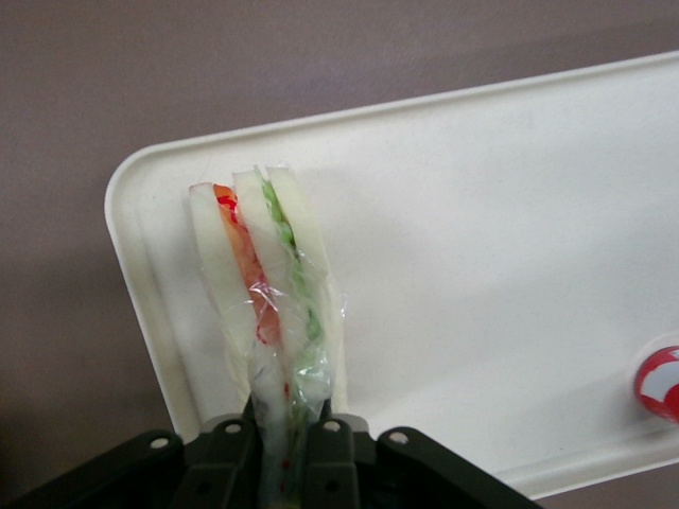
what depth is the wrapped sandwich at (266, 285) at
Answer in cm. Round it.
15 cm.
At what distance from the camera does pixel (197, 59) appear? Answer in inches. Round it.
8 in.
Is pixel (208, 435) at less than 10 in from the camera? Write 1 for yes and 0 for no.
1
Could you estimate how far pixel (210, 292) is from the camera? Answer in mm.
151 mm.
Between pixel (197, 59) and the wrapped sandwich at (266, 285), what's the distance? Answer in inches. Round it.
5 in.
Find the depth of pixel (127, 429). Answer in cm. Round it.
25 cm.
